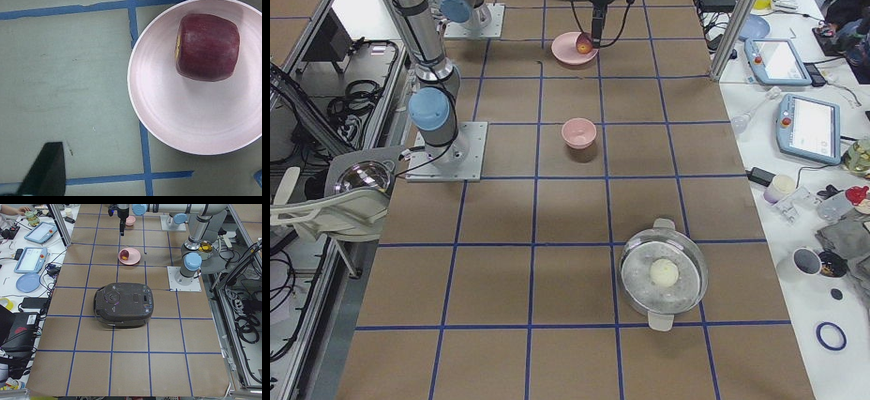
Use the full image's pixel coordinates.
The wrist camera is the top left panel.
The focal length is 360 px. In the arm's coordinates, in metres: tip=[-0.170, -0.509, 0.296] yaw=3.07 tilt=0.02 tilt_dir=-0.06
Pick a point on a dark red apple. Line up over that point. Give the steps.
Dark red apple: at (207, 45)
Going straight down, the gripper lands at: (163, 47)
Offset right in the image ≈ 0.044 m
Offset up in the image ≈ 0.012 m
Image right, in the arm's axes = (cos(yaw), sin(yaw)) = (cos(3.07), sin(3.07)) = (-0.997, 0.072)
Image up, in the arm's axes = (-sin(yaw), cos(yaw)) = (-0.072, -0.997)
Move = offset right · image right + offset up · image up = 0.044 · (-0.997, 0.072) + 0.012 · (-0.072, -0.997) = (-0.045, -0.009) m
Target = tip + move = (-0.170, -0.509) + (-0.045, -0.009) = (-0.215, -0.518) m
Length of the move = √((-0.045)² + (-0.009)²) = 0.046 m
Lined up before the move (within 0.02 m)? 0.046 ≥ 0.02, so no
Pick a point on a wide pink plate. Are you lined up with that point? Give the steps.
Wide pink plate: at (207, 119)
Going straight down, the gripper lands at: (163, 47)
Offset right in the image ≈ 0.056 m
Offset up in the image ≈ -0.096 m
Image right, in the arm's axes = (cos(yaw), sin(yaw)) = (cos(3.07), sin(3.07)) = (-0.997, 0.072)
Image up, in the arm's axes = (-sin(yaw), cos(yaw)) = (-0.072, -0.997)
Move = offset right · image right + offset up · image up = 0.056 · (-0.997, 0.072) + (-0.096) · (-0.072, -0.997) = (-0.049, 0.100) m
Target = tip + move = (-0.170, -0.509) + (-0.049, 0.100) = (-0.219, -0.409) m
Length of the move = √((-0.049)² + 0.100²) = 0.111 m
Lined up (within 0.02 m)? 0.111 ≥ 0.02, so no
